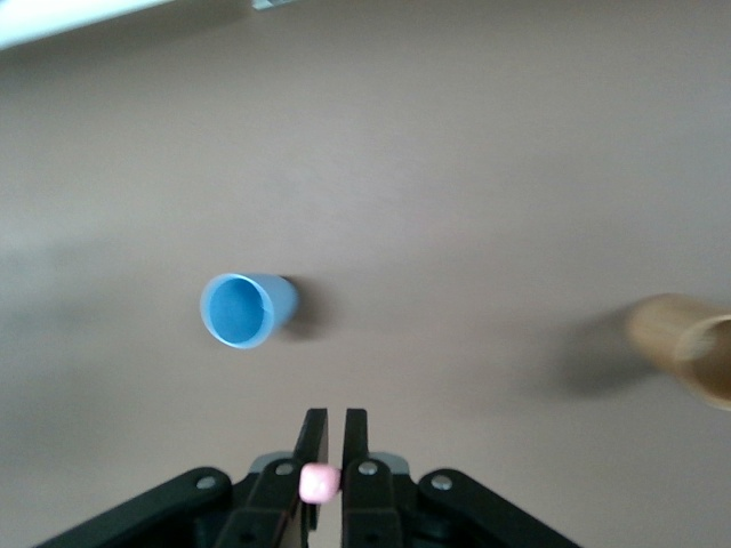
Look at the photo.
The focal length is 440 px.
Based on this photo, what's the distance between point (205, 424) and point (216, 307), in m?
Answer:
Approx. 0.222 metres.
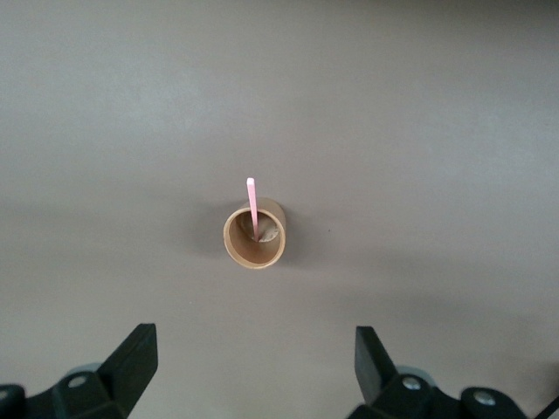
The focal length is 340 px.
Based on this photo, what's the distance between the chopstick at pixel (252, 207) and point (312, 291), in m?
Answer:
Approx. 0.241 metres.
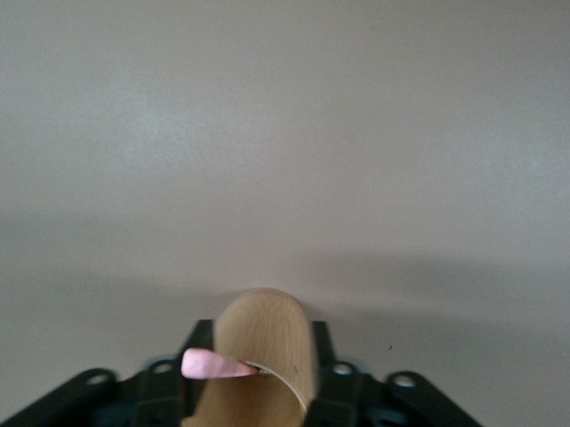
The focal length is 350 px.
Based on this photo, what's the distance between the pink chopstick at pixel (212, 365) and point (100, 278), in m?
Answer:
Approx. 0.214 metres.
